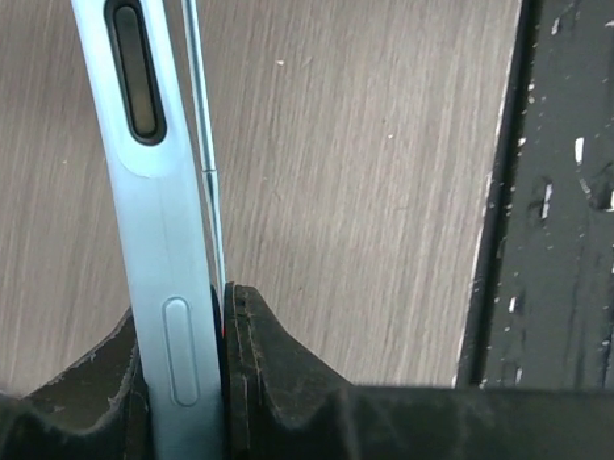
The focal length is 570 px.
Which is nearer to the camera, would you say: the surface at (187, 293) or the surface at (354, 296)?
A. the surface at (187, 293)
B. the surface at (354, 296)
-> A
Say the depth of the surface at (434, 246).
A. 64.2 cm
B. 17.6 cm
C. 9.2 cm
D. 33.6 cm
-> D
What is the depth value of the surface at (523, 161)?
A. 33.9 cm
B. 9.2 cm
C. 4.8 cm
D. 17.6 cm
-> A
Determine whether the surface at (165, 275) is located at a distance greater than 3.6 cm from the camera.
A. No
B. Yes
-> B
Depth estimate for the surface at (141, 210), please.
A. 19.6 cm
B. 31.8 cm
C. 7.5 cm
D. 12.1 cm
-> C
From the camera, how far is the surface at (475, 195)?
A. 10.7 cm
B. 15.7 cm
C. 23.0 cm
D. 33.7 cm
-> D
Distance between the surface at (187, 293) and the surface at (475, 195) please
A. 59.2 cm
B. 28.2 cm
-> B
